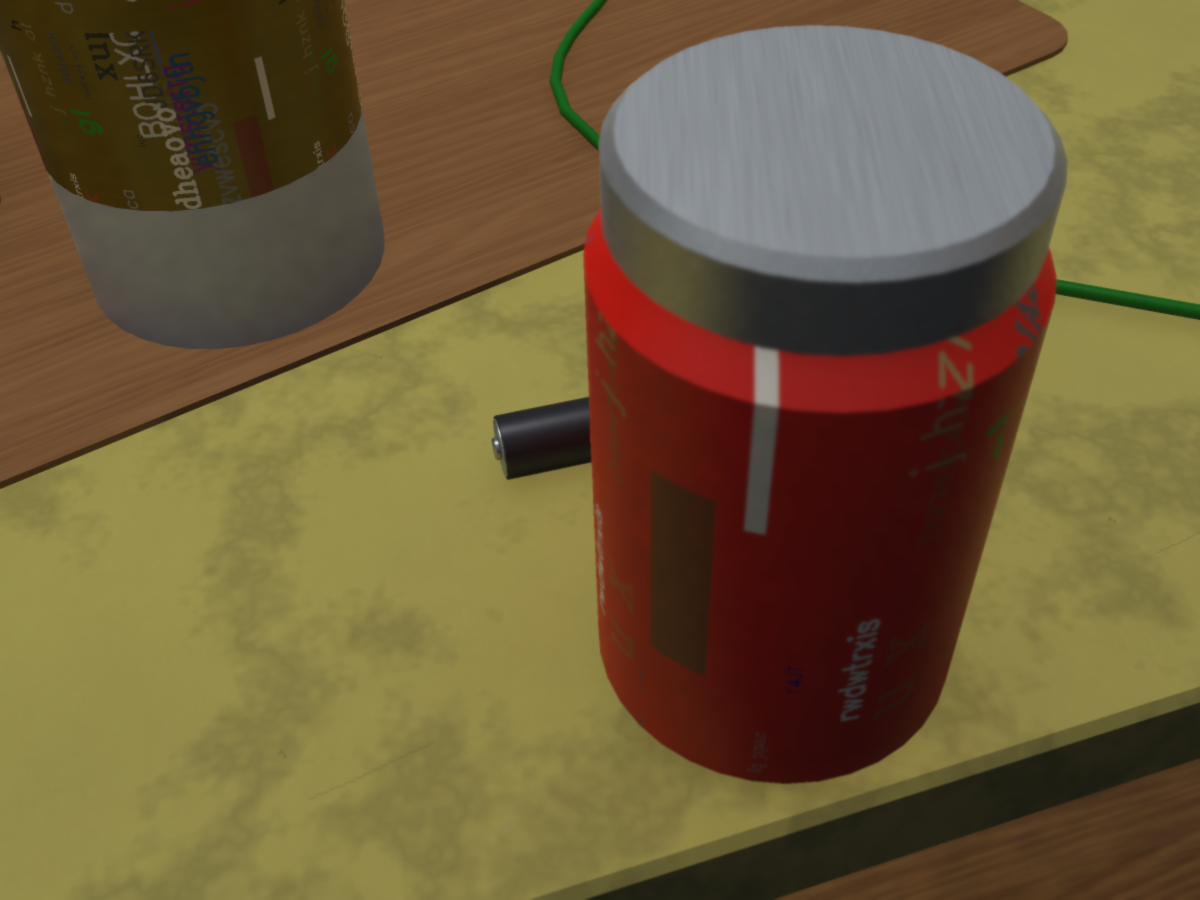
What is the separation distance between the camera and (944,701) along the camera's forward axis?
9.34 inches

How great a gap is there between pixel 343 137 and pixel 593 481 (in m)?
0.14

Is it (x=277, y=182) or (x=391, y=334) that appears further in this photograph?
(x=391, y=334)

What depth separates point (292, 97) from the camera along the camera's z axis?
278 mm

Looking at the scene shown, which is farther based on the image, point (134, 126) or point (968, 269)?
point (134, 126)

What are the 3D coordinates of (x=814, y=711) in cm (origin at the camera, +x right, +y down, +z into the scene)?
(3.4, 4.2, 20.4)

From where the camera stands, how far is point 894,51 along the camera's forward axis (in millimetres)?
180

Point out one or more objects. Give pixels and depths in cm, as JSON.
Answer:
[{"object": "jar", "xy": [807, 383], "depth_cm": 15.8}]

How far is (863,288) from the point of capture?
0.15 meters

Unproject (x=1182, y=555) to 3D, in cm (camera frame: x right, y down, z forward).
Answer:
(11.9, 2.2, 26.0)

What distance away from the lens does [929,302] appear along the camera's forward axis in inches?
5.91

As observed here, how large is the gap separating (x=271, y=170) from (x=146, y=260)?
37mm

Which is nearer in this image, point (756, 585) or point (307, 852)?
point (756, 585)

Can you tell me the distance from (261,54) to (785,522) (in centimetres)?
16.3

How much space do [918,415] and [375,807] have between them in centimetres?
12.2

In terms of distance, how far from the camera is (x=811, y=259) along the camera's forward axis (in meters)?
0.15

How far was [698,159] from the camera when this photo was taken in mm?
162

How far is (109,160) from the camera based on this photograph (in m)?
0.28
